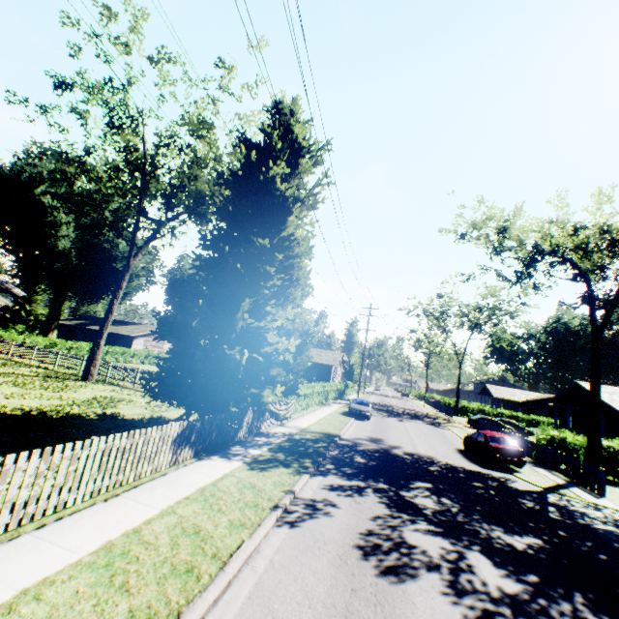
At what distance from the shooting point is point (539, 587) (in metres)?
6.19

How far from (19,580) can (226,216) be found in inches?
509

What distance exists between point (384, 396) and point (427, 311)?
31.0 meters

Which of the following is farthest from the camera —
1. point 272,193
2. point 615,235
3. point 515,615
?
point 615,235

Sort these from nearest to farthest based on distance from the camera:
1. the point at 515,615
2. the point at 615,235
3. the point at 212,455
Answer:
the point at 515,615
the point at 212,455
the point at 615,235

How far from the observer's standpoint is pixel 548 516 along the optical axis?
34.2 ft

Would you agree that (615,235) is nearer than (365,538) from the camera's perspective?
No

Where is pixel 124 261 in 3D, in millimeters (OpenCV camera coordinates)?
(-23358, -6038, 39031)

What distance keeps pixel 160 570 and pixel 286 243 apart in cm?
1128

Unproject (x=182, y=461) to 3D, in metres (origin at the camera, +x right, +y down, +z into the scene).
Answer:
(-3.90, 4.68, 9.50)

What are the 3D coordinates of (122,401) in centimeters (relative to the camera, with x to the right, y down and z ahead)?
(-968, 478, 1600)

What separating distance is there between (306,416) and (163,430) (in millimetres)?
14927

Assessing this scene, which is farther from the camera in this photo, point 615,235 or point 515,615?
point 615,235

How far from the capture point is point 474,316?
169 feet

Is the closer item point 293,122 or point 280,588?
point 280,588

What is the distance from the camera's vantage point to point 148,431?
7.79 metres

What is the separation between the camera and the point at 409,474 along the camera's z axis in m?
12.6

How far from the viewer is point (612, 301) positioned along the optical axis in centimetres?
1702

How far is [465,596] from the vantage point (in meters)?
5.52

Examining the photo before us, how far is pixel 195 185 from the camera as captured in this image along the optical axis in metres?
19.7

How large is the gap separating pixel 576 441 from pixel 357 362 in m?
40.5

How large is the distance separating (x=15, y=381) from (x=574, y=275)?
38404 millimetres

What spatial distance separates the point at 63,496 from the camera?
19.1 feet
